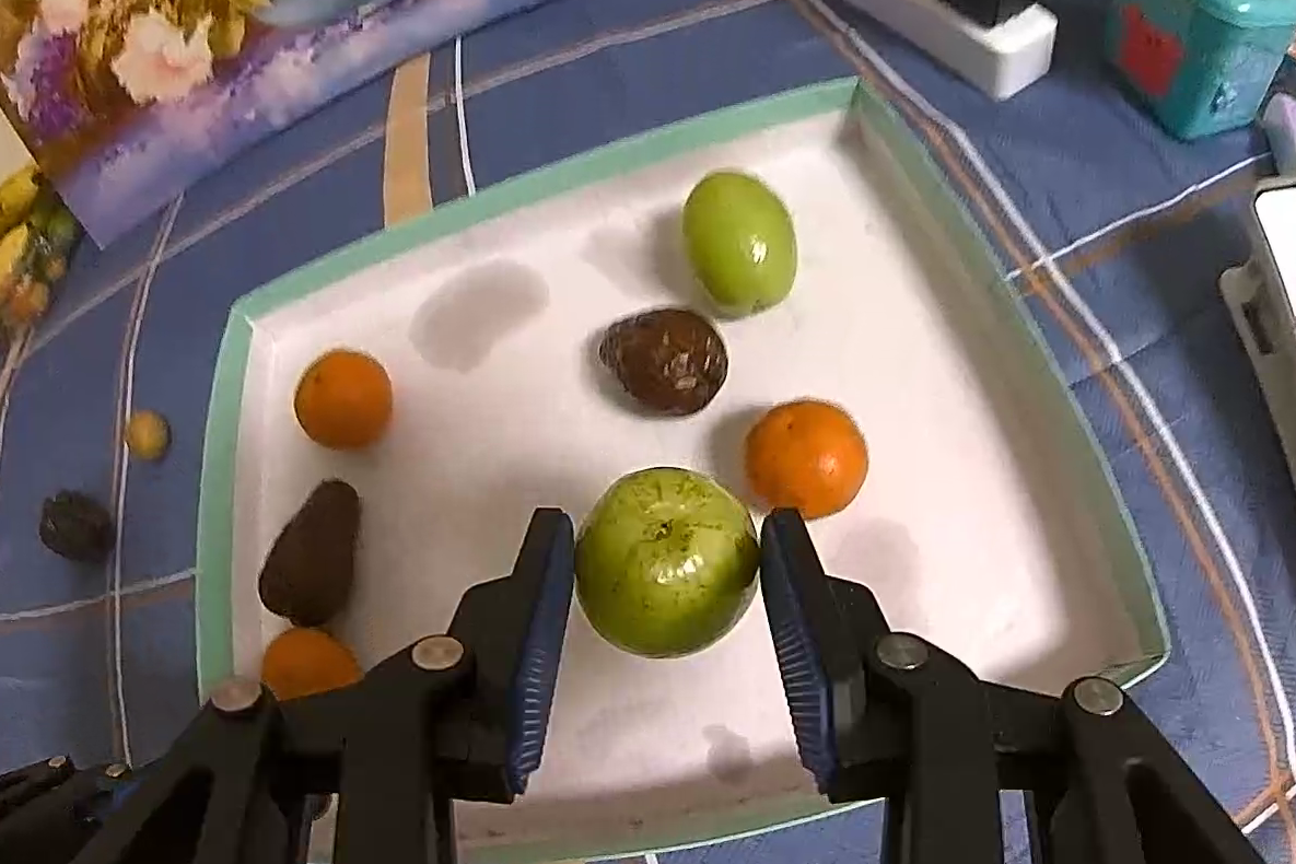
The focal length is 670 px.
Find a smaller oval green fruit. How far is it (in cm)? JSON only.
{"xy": [740, 244], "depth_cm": 20.6}
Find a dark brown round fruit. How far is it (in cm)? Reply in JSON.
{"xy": [664, 361], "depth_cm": 20.1}
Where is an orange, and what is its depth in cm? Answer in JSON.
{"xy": [806, 457], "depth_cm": 17.1}
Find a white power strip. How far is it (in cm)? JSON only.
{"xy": [948, 20], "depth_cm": 25.7}
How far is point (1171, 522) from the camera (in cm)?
16.0
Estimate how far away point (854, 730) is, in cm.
6.7
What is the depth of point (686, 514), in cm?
11.4
